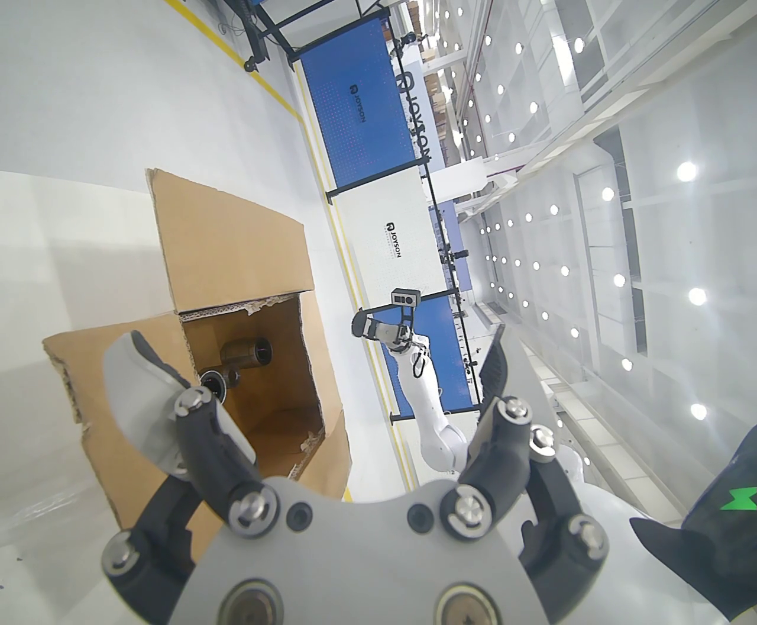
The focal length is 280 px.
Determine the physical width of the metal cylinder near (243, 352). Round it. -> Around 5 cm
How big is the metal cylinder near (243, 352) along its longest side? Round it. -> Around 8 cm
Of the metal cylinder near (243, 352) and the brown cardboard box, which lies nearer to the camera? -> The brown cardboard box
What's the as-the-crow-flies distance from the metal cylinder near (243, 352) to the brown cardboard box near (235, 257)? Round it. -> Around 20 cm
